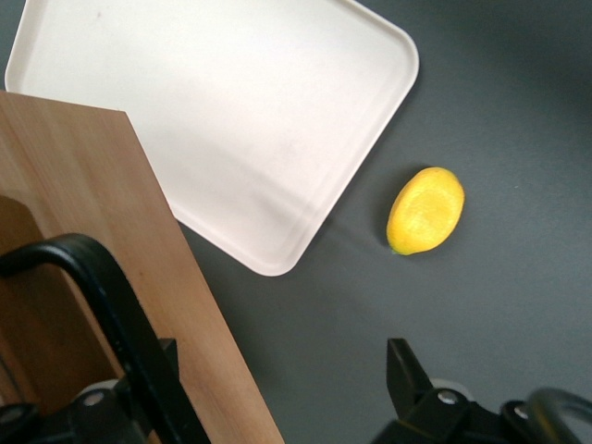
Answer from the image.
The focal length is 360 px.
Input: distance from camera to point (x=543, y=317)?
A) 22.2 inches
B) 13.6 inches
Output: B) 13.6 inches
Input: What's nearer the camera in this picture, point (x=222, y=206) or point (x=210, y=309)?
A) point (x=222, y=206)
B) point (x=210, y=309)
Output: B) point (x=210, y=309)
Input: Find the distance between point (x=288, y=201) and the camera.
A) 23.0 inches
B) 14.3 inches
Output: B) 14.3 inches
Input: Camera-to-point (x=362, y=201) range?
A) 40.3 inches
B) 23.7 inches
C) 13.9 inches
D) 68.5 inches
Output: C) 13.9 inches
